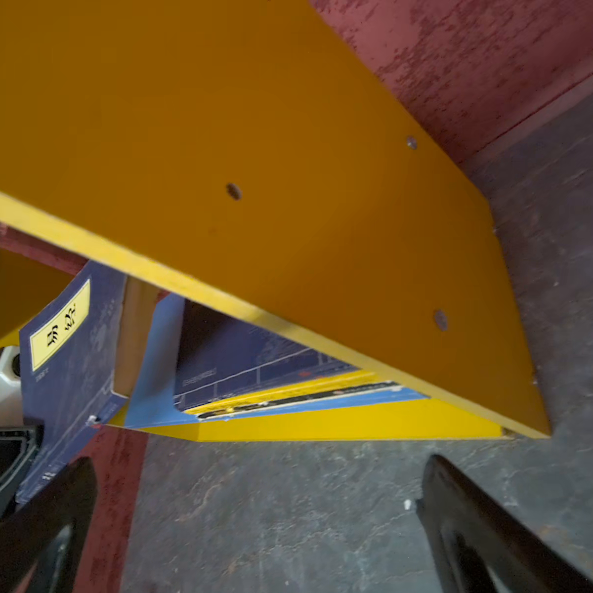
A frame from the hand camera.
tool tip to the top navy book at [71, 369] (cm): 16.8
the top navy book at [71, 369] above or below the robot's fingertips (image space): above
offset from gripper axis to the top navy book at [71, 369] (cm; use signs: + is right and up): -11.5, -5.4
